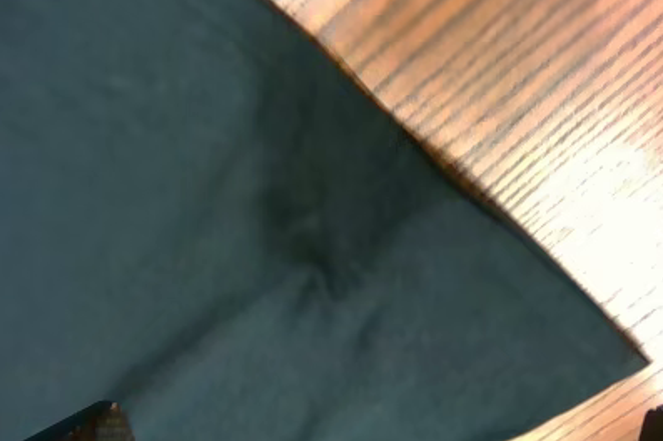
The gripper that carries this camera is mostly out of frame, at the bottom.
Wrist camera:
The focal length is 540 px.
[INFO] the dark fabric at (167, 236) observed depth: 21.8 centimeters
[INFO] sideways alignment to the dark fabric: left: 8.8 centimeters
